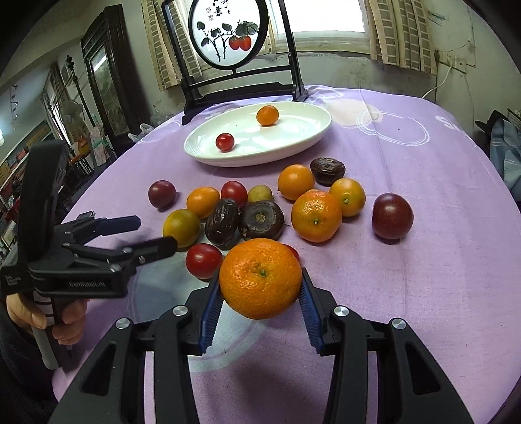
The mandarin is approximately 43 mm in width.
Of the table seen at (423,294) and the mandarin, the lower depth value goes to the mandarin.
